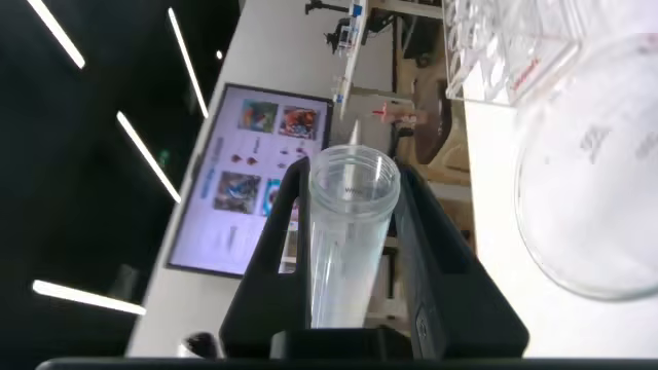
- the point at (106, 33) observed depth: 3.76 metres
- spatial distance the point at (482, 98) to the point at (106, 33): 4.60 metres
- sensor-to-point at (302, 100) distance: 3.40 metres
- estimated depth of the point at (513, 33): 0.30 metres
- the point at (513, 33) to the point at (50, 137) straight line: 4.15 metres
